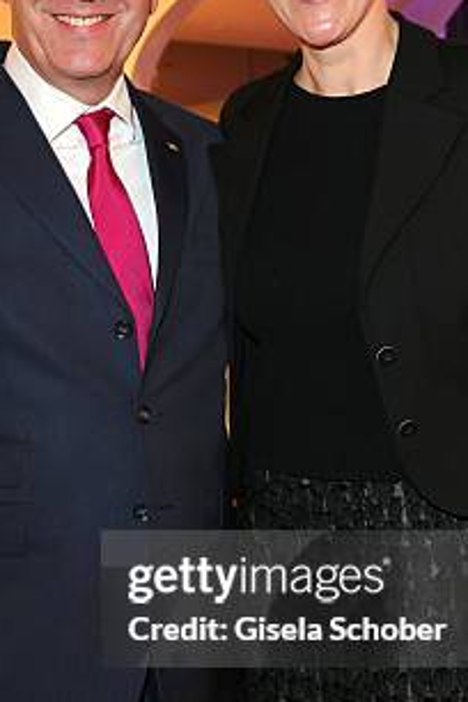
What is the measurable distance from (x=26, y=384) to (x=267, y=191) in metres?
0.50

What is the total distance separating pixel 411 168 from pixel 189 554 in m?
0.61

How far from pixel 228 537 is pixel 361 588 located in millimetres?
200

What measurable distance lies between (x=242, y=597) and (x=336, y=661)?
0.53 feet

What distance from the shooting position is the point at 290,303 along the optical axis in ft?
6.35

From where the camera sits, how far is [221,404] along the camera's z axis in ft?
6.35

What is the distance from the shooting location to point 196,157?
6.83ft

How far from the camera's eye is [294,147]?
6.73 ft

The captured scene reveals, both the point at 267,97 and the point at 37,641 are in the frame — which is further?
the point at 267,97

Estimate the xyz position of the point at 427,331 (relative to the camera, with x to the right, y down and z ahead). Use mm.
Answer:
(263, -26, 1885)

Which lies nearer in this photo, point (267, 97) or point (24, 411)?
point (24, 411)

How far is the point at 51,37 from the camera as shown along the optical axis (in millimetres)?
1873

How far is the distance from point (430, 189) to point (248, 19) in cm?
1454

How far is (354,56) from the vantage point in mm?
2031

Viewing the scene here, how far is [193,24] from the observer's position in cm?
1617

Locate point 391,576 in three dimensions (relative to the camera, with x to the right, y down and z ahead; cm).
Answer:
(22, 32, 194)

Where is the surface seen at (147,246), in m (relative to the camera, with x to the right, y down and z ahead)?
(-0.12, -0.14, 1.90)

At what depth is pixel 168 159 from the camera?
6.59 ft

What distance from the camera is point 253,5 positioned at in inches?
591

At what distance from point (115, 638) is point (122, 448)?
0.85 feet

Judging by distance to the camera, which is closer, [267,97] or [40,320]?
[40,320]
